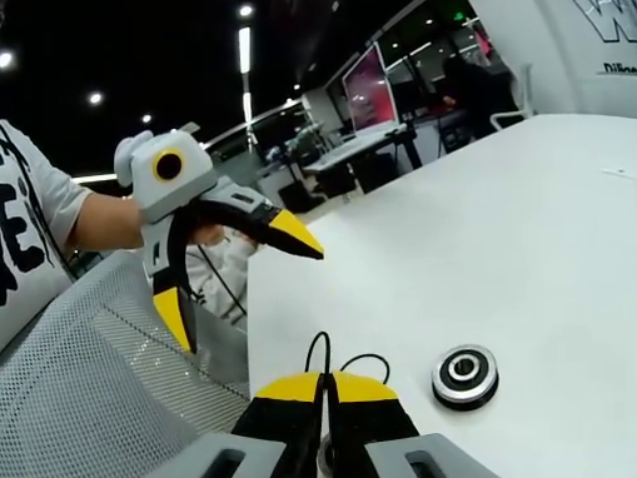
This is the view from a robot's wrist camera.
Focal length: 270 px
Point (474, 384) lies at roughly 0.114 m from the camera.
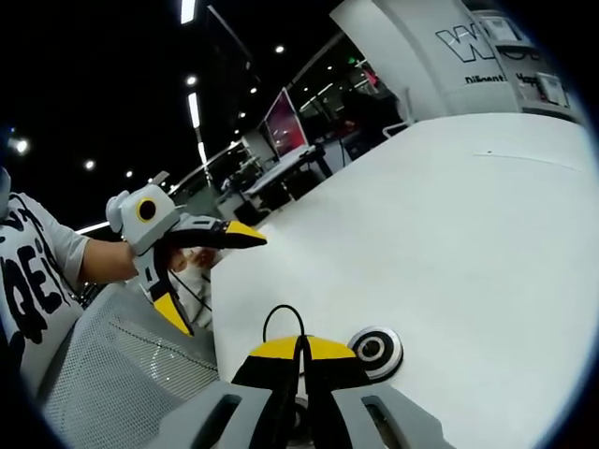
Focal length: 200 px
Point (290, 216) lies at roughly 0.507 m from the camera.
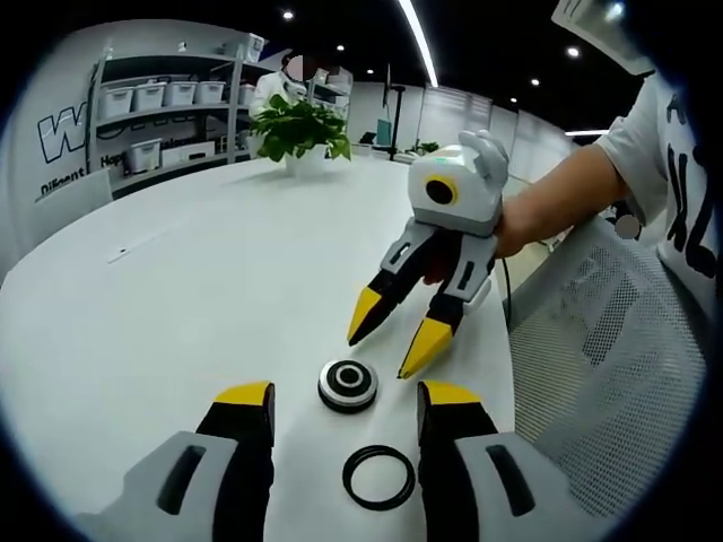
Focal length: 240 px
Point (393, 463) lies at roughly 0.120 m from the camera.
